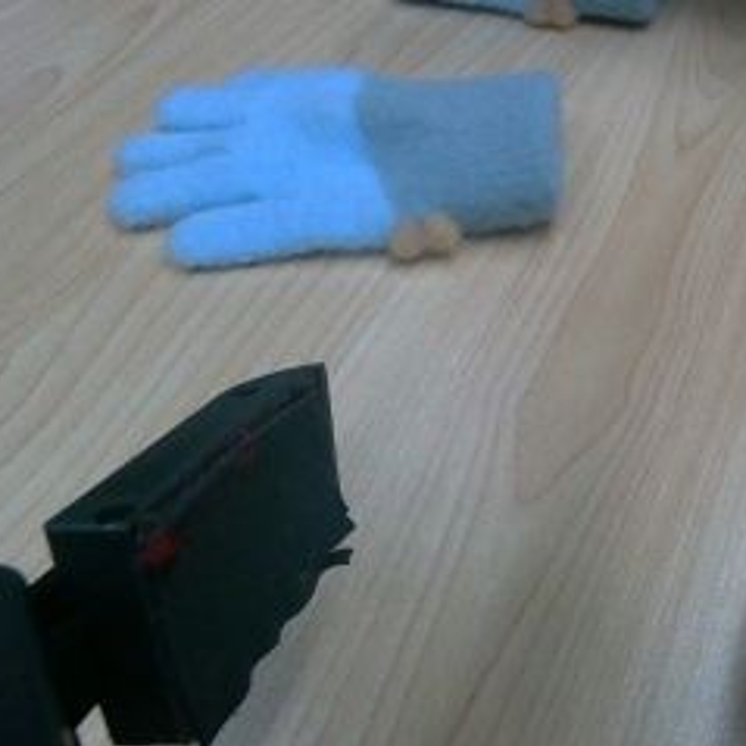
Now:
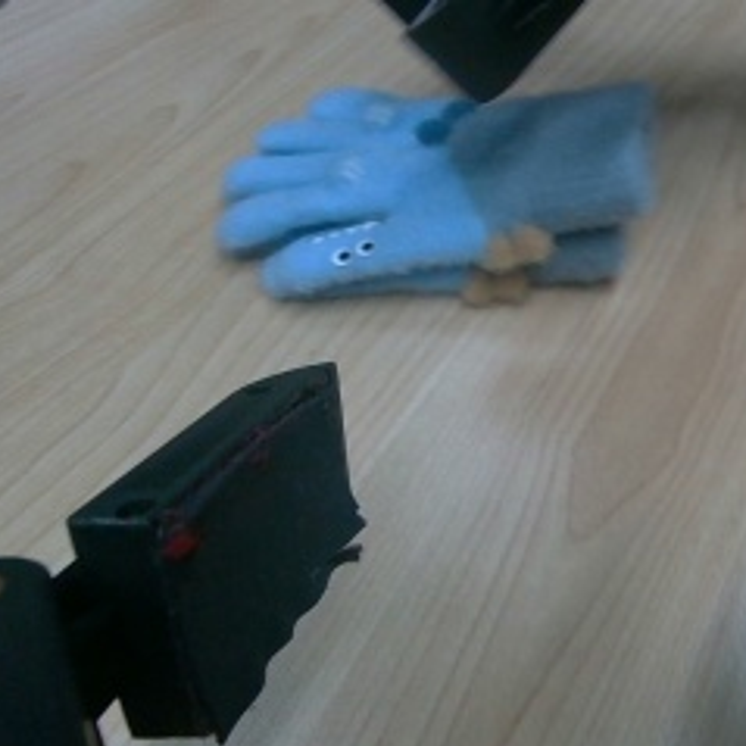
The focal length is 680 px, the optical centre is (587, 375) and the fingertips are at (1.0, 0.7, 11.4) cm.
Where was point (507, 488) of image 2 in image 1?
[448, 454]
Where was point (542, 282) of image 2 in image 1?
[476, 231]
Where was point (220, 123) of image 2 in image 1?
[111, 84]
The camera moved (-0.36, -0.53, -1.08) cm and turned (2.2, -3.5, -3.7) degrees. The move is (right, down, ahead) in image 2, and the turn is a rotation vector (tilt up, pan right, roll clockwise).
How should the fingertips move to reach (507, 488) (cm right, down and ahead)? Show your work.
In image 1: (448, 454)
Lens distortion: small
Without the rotation = (448, 454) rotated by (-2.2, 3.5, 3.7) degrees = (485, 472)
Shift in x = 485 - 507 = -22 px
Pixels from centre = 485 - 587 = -102 px
Depth = (focal length * move right - pixels from centre * move ahead) / shift = (680 * (-0.36) - (-102) * (-1.08)) / (-22) = (-244.8 - 110.16) / (-22) = -354.96 / (-22) = 16.1 cm
Right of the camera = (x - centre x) * depth / focal length = (507 - 587) * 16.1 / 680 = -1.9 cm
Down from the camera = (y - centre y) * depth / focal length = (488 - 375) * 16.1 / 680 = 2.7 cm
From the fingertips = (right, down, depth) - fingertips = (-1.9, 2.7, 16.1) - (1.0, 0.7, 11.4) = (-2.9, 2.0, 4.7) cm
Between the fingers? no
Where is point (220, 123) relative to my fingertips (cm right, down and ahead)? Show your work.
In image 1: (111, 84)
Lens distortion: small
Without the rotation = (111, 84) rotated by (-2.2, 3.5, 3.7) degrees = (195, 98)
Shift in x = 195 - 220 = -25 px
Pixels from centre = 195 - 587 = -392 px
Depth = (focal length * move right - pixels from centre * move ahead) / shift = (680 * (-0.36) - (-392) * (-1.08)) / (-25) = (-244.8 - 423.36) / (-25) = -668.16 / (-25) = 26.7 cm
Right of the camera ≈ -14.6 cm
Down from the camera ≈ -10.0 cm
From the fingertips = (right, down, depth) - fingertips = (-14.6, -10.0, 26.7) - (1.0, 0.7, 11.4) = (-15.6, -10.7, 15.3) cm
Between the fingers? no
